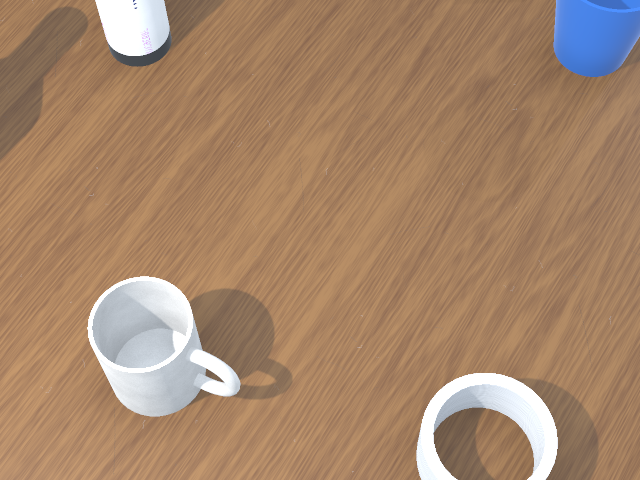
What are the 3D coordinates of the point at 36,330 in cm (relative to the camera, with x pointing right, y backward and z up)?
(-21.7, -85.5, -6.9)

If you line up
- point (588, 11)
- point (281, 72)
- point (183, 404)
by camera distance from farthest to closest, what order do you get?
point (281, 72)
point (588, 11)
point (183, 404)

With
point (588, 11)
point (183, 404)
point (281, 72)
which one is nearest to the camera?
point (183, 404)

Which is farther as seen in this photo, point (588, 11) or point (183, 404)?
point (588, 11)

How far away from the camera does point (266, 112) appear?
947 millimetres

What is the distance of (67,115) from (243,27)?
0.569 ft

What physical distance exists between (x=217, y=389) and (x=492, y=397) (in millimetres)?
197

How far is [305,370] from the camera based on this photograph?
0.84m

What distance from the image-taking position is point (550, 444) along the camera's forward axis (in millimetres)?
758

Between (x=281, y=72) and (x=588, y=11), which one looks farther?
(x=281, y=72)

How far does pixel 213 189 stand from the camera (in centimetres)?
91.2

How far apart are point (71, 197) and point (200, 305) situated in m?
0.15

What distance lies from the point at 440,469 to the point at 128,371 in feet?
0.72

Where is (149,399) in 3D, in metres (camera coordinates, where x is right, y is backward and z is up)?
(-0.120, -0.790, -0.113)

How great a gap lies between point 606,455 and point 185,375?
307 millimetres

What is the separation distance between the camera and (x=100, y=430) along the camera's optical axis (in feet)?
2.68

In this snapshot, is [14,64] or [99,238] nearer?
[99,238]

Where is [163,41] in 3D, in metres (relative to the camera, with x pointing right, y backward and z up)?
(-0.135, -0.963, 0.171)

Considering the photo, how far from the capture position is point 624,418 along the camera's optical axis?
0.82 meters

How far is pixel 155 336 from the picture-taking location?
33.35 inches

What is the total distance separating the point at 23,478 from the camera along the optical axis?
80.1 centimetres

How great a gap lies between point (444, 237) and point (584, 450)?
0.20 metres

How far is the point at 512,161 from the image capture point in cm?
92.1
